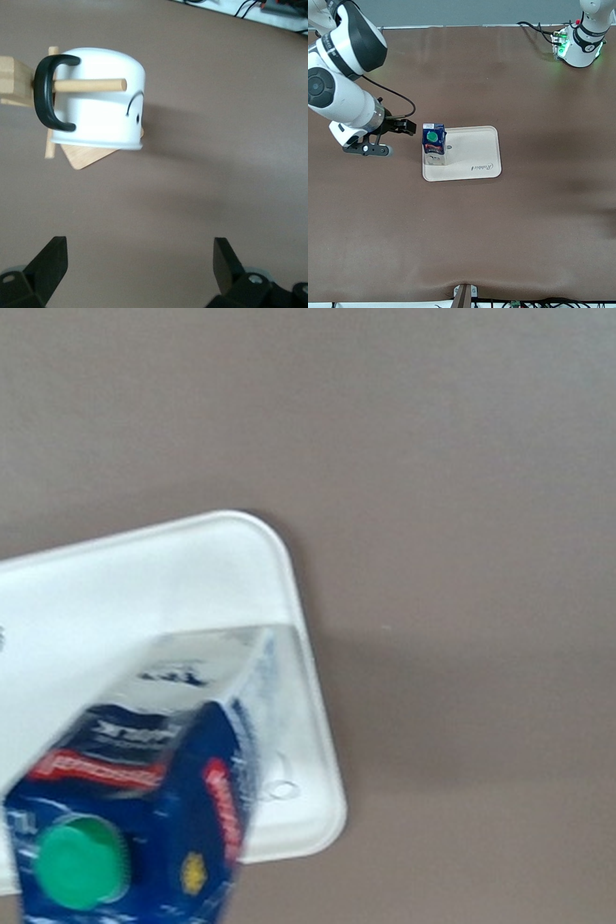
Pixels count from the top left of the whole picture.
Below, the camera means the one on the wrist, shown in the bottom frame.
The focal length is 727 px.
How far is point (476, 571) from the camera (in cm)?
40.5
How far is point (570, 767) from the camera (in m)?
0.43
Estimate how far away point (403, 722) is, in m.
0.44
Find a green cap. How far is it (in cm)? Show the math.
Position in the image: (84, 862)
Edges: (34, 862), (128, 862)
Apparent span = 128 − 34 = 94 px
Physical span ≈ 3.4 cm
Depth = focal length × physical span ÷ apparent span = 727 × 3.4 ÷ 94 = 26.3 cm
